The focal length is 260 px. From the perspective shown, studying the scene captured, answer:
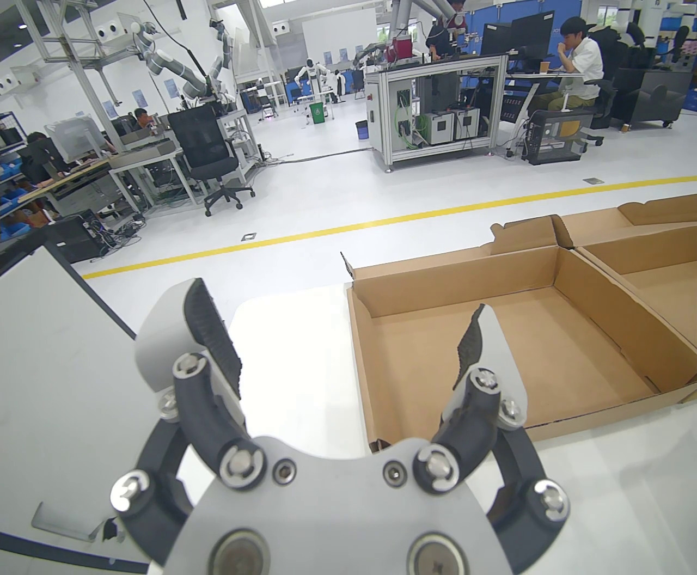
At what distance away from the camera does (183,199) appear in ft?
11.414

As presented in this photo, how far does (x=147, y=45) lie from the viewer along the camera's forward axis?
8.071 feet

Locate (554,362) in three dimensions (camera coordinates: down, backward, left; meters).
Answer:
(0.085, -0.297, -0.255)

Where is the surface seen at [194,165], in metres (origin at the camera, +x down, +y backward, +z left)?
(-1.382, -2.780, 1.597)

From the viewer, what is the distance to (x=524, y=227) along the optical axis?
43.9 centimetres

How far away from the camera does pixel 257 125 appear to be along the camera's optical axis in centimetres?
557.2

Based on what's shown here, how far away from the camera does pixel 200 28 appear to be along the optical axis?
10.468 ft

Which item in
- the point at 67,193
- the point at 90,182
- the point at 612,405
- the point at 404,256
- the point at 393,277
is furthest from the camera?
the point at 90,182

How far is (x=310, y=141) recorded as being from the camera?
4.354 meters

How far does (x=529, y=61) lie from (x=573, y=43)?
1.506 ft

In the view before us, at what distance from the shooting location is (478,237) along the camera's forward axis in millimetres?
1742

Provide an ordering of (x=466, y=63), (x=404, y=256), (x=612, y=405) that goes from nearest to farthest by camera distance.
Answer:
(x=612, y=405)
(x=404, y=256)
(x=466, y=63)

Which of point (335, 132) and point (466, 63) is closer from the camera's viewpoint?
point (466, 63)

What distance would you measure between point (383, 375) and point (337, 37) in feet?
22.596

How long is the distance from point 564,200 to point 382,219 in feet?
4.620

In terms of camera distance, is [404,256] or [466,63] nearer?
[404,256]

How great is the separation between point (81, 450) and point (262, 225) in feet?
7.411

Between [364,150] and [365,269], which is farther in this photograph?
[364,150]

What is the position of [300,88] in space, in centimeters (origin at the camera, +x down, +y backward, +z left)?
(-463.8, -577.0, 90.3)

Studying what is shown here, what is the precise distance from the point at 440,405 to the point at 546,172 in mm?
2970

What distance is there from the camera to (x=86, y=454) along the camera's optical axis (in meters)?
0.383

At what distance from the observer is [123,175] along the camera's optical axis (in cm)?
323.4

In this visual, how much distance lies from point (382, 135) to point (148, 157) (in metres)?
2.680
